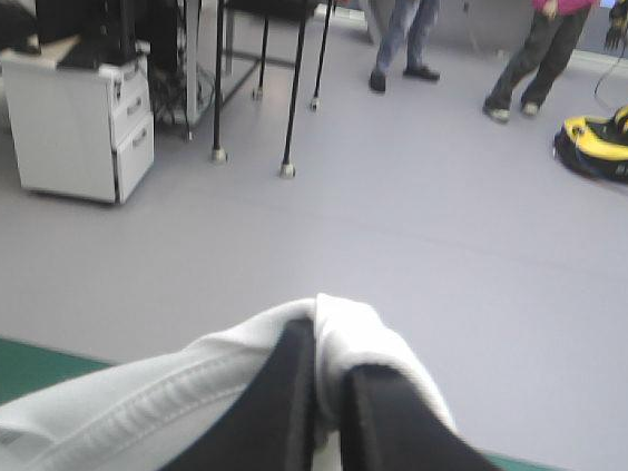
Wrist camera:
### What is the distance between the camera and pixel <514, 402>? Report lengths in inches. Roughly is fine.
I'd say 64in.

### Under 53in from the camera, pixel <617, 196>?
no

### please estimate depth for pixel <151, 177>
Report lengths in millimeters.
It's about 2434mm away.

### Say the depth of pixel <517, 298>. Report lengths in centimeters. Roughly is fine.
It's 205cm away.

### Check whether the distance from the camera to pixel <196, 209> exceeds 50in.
yes

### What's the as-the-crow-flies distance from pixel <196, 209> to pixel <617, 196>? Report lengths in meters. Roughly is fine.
That's roughly 2.18m.

